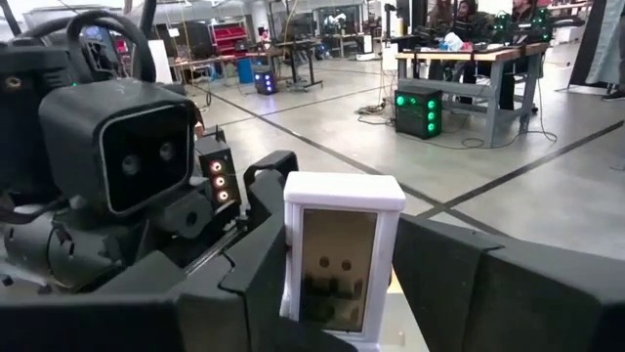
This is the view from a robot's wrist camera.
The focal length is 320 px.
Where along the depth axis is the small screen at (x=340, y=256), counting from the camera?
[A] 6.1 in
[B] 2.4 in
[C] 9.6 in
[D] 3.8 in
D
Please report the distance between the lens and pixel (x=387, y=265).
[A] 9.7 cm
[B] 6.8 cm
A
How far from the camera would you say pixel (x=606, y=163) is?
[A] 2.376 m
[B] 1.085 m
A
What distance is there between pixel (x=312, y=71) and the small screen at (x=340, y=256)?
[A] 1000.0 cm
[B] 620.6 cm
B
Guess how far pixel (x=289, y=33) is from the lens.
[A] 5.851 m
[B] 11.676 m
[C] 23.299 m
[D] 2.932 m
A
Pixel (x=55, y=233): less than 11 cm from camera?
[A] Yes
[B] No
B
